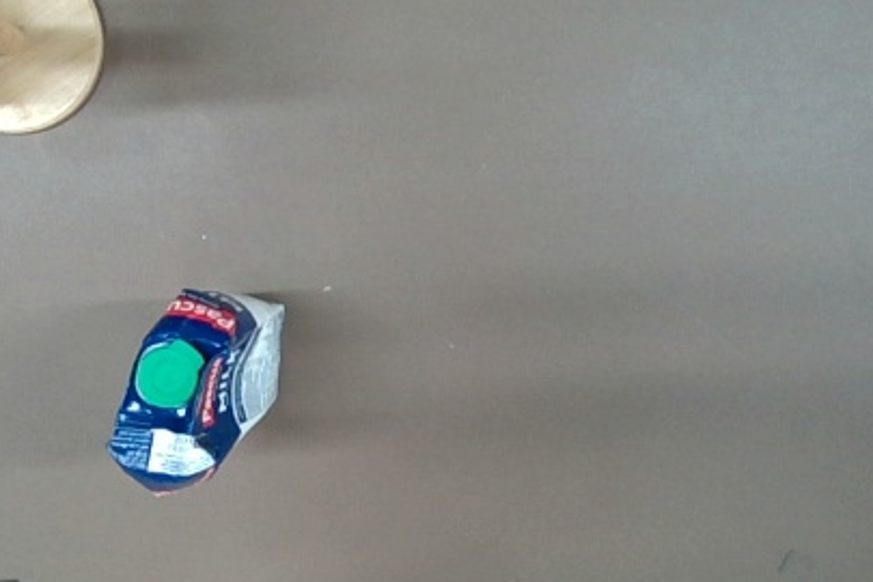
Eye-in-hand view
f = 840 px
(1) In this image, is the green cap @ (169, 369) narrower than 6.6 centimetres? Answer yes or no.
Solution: Yes.
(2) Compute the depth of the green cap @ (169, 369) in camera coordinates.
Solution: 424 millimetres.
